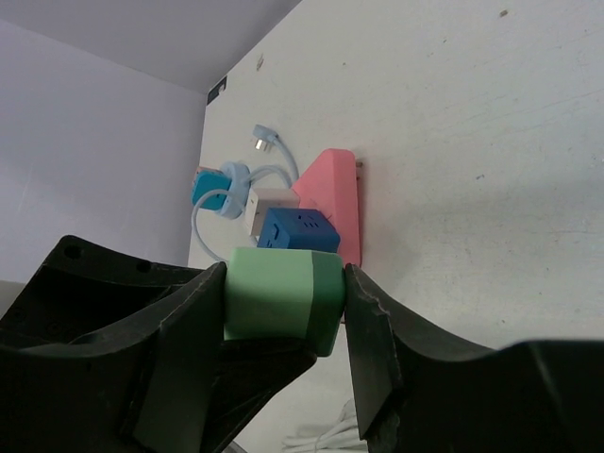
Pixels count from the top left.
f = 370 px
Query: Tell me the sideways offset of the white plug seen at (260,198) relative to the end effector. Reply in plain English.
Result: Just about 1.7 in left.
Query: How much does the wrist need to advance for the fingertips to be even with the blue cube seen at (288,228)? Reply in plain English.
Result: That'd be 5.6 in.
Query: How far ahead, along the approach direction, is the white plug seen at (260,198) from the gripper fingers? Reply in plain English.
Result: Close to 8.5 in.
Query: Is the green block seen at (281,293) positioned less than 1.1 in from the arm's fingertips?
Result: yes
